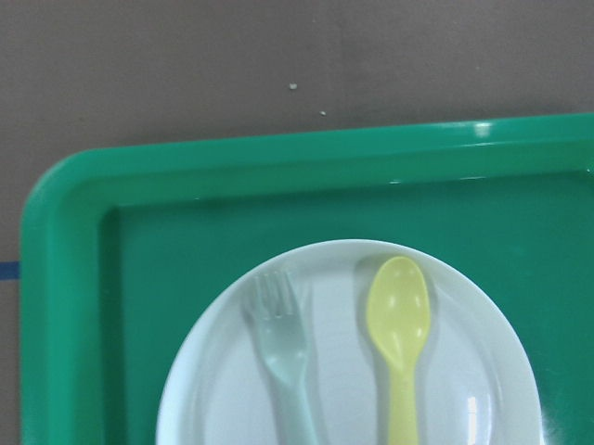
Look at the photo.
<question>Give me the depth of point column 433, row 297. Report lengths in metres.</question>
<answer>I'd say 0.231 m.</answer>
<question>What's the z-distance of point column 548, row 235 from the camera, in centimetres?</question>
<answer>Around 24.4 cm.</answer>
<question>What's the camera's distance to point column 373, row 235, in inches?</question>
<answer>The depth is 9.4 in.</answer>
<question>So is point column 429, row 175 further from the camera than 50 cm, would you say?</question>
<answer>Nope.</answer>
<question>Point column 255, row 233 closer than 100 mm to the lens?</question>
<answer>Nope.</answer>
